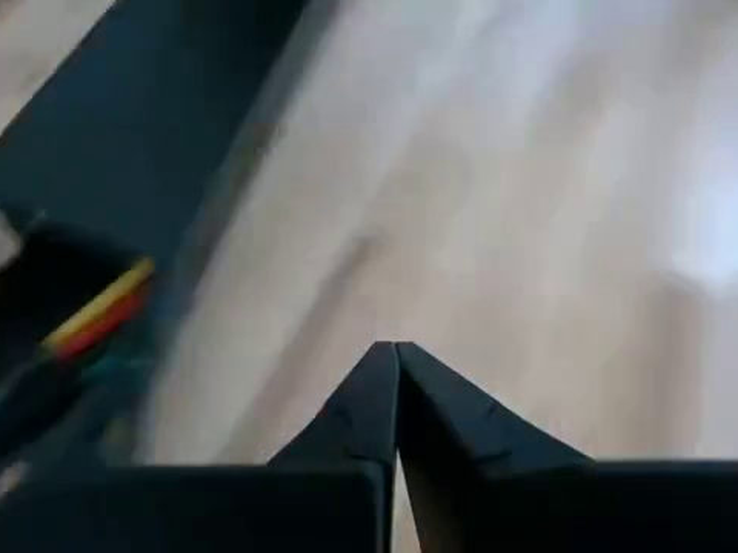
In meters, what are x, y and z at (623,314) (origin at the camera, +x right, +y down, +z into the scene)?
(0.104, 0.016, 0.206)

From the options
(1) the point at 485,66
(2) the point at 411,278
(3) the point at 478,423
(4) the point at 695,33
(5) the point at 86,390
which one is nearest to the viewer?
(3) the point at 478,423

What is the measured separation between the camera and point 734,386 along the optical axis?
0.676ft

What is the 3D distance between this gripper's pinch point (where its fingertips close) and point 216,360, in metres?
0.069

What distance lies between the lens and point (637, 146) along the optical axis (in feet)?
0.823

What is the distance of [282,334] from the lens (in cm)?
16.1

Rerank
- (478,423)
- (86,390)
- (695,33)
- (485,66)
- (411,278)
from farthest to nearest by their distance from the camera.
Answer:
(695,33) > (485,66) > (411,278) > (86,390) > (478,423)

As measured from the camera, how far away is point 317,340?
163 millimetres

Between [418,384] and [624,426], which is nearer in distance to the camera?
[418,384]

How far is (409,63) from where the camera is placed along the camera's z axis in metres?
0.228

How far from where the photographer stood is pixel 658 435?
186mm

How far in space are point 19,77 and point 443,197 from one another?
0.160 m

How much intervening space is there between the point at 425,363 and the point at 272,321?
8.1cm

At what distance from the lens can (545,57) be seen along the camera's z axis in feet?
0.847

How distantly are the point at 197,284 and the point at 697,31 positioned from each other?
338 millimetres

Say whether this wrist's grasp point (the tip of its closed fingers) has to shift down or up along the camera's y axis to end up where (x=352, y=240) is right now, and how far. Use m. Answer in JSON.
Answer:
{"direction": "up", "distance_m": 0.033}

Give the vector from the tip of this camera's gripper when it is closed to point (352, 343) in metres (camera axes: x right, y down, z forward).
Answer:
(-0.013, 0.002, 0.057)

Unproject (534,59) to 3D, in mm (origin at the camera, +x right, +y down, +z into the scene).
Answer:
(84, -111, 256)

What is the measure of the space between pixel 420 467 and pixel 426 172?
144 millimetres

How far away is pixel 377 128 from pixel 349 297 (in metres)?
0.077

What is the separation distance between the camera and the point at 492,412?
73 millimetres

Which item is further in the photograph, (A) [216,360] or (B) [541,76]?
(B) [541,76]

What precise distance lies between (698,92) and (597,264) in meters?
0.154

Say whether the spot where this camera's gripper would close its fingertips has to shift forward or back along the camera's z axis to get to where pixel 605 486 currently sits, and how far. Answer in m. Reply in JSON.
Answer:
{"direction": "back", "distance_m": 0.074}

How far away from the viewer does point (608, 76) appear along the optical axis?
10.54 inches

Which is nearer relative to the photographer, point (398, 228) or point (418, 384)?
point (418, 384)

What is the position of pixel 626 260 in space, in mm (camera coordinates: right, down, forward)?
(112, -7, 218)
